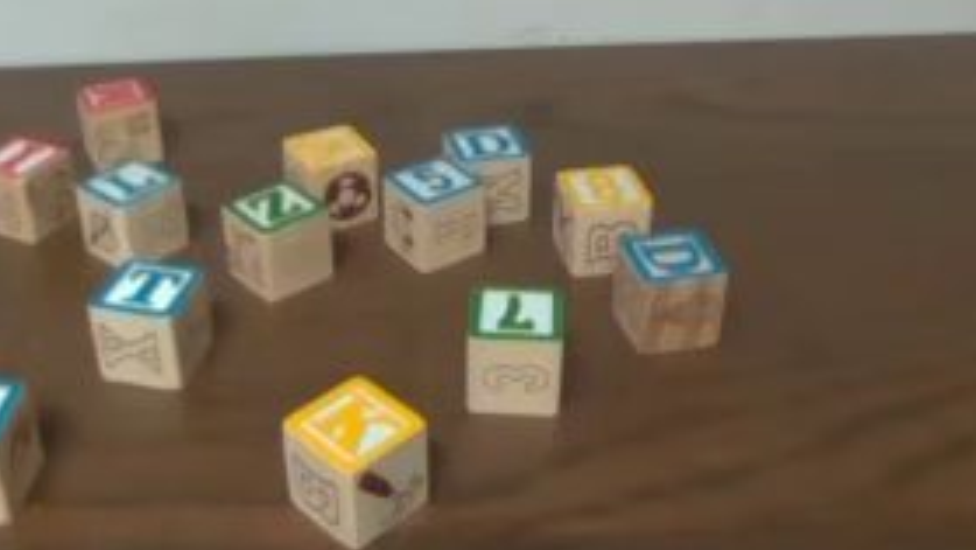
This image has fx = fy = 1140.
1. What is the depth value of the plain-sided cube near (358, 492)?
Roughly 12.1 in.
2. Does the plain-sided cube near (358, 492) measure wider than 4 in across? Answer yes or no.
no
